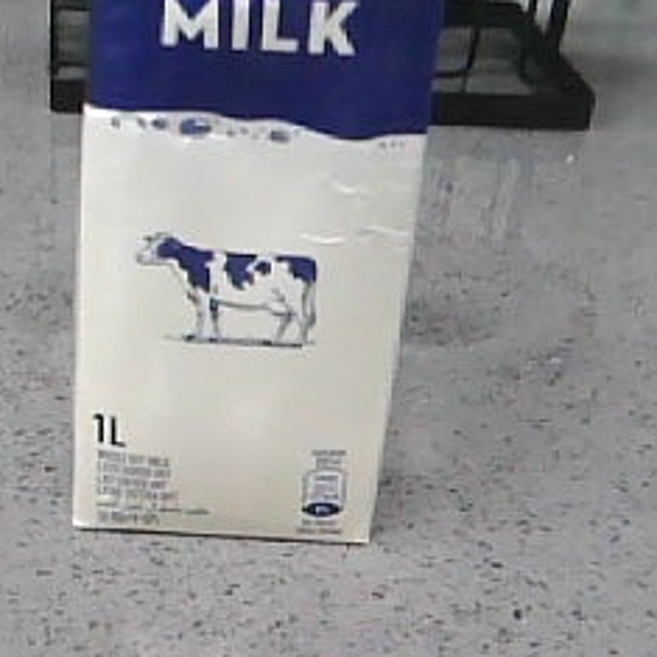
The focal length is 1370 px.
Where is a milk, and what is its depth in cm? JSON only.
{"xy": [244, 230], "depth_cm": 28.6}
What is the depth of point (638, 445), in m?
0.390
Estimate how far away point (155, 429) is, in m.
0.319
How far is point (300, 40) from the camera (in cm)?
26.0
